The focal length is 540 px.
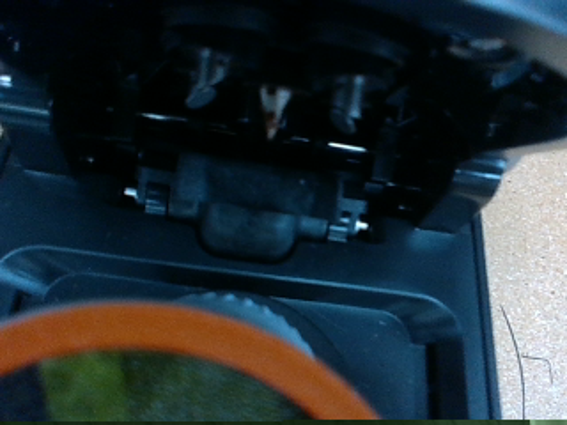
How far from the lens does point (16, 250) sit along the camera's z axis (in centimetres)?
11.5

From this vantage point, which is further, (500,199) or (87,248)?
(500,199)

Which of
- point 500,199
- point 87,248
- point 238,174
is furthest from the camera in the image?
point 500,199

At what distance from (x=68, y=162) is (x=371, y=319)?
0.079m

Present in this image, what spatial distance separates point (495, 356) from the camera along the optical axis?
12.3 cm

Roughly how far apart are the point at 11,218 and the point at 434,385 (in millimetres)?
101

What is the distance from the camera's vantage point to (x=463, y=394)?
0.392ft

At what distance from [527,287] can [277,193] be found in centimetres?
39.8

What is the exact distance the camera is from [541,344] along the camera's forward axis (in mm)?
422

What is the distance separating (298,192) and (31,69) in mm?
53

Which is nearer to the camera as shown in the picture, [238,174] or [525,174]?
[238,174]

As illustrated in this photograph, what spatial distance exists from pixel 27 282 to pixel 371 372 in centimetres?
7.9

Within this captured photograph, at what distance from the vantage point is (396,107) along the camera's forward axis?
0.127 m

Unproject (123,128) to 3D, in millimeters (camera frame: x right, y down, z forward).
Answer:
(-41, -20, 133)

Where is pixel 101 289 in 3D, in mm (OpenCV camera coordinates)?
(-43, 18, 124)

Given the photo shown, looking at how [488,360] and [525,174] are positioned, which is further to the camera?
[525,174]

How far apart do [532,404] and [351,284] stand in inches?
13.44

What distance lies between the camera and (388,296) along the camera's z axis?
128 millimetres

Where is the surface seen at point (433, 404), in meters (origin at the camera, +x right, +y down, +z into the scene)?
(0.032, 0.044, 0.125)

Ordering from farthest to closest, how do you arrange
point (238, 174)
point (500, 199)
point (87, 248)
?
point (500, 199) > point (87, 248) > point (238, 174)

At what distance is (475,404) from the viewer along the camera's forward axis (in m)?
0.118

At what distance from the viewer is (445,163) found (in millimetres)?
123

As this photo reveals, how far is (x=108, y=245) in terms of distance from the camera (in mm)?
120
